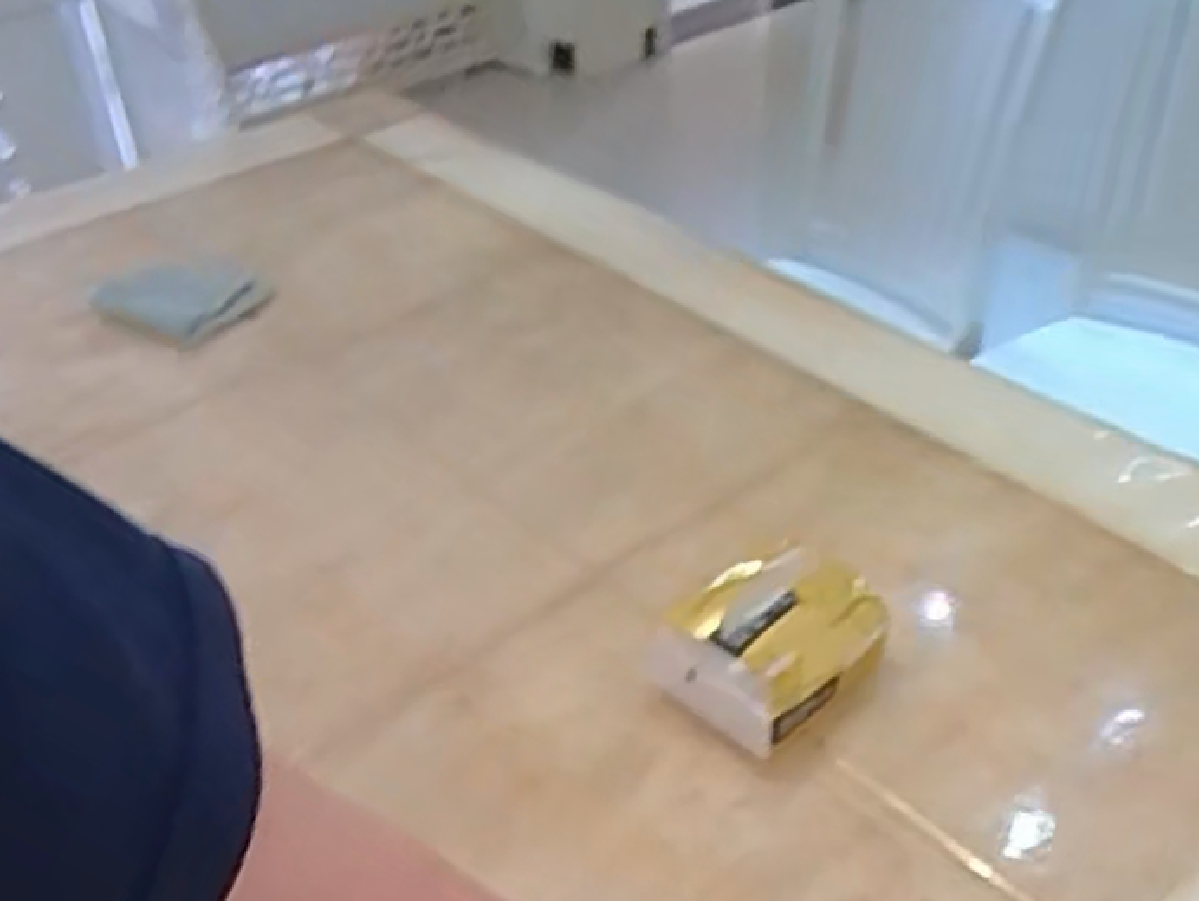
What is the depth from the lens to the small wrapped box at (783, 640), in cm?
76.9
